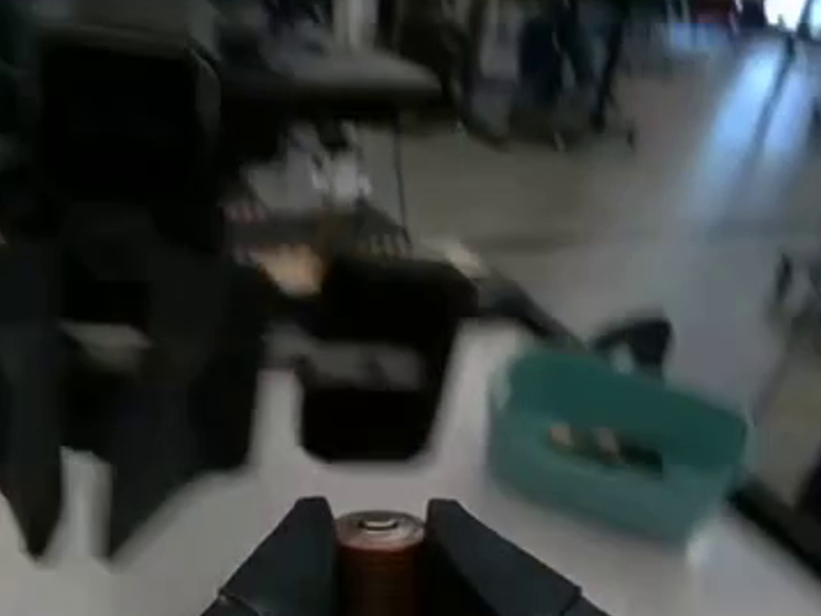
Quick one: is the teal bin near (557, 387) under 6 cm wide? No
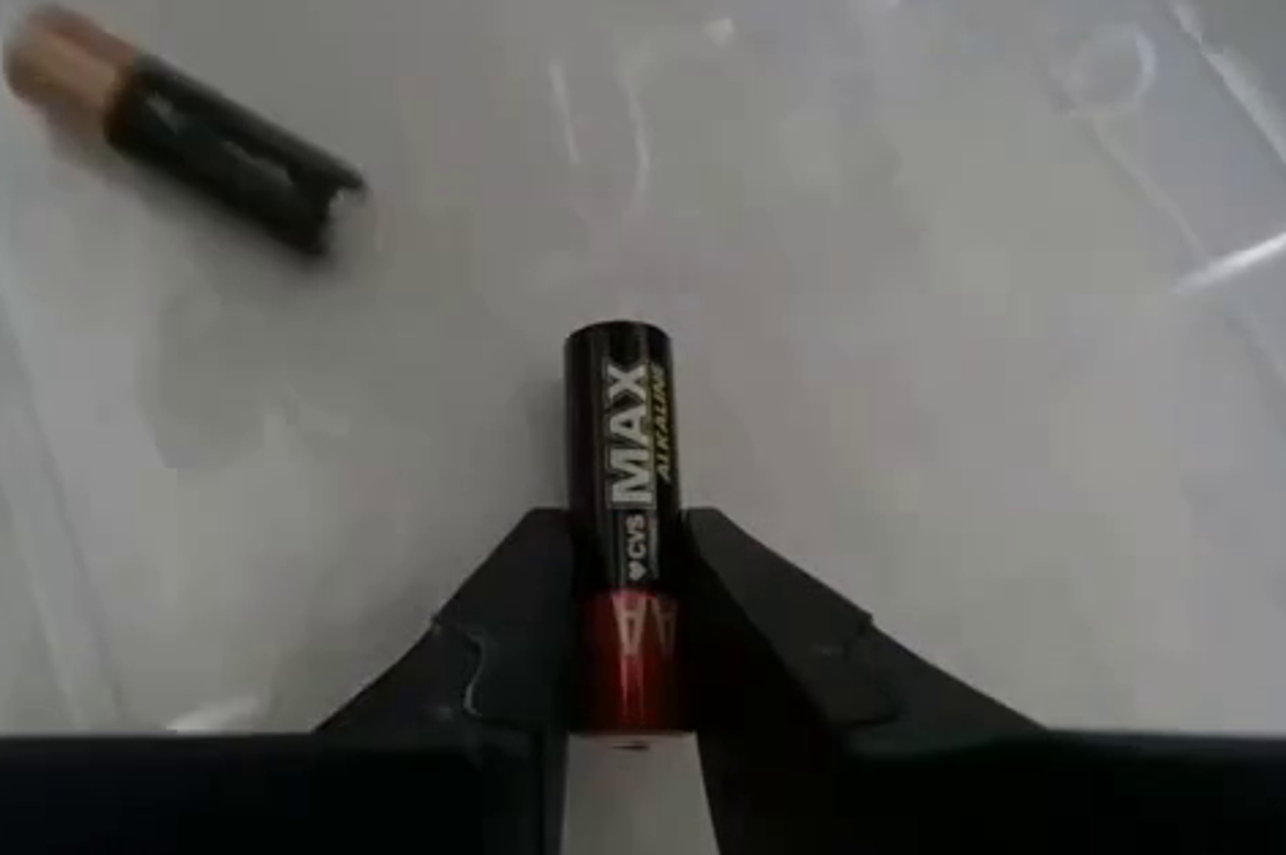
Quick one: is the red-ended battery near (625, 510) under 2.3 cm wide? Yes
